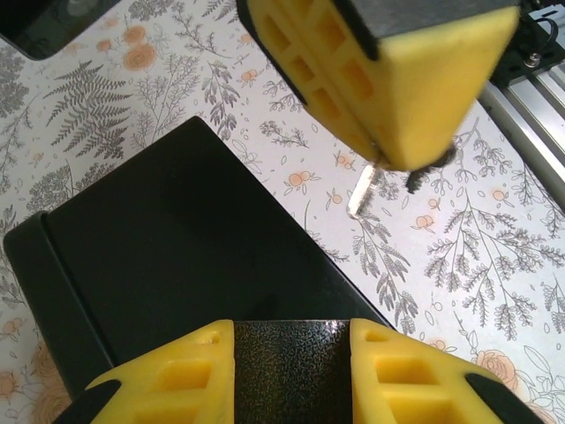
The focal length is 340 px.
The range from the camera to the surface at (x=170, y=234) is 5.4in.
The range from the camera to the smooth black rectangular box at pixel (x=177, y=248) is 5.3in.
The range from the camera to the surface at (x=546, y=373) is 9.3in.
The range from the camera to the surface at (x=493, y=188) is 11.5in.
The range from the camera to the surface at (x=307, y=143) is 13.0in.
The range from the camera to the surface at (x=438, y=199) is 11.6in.
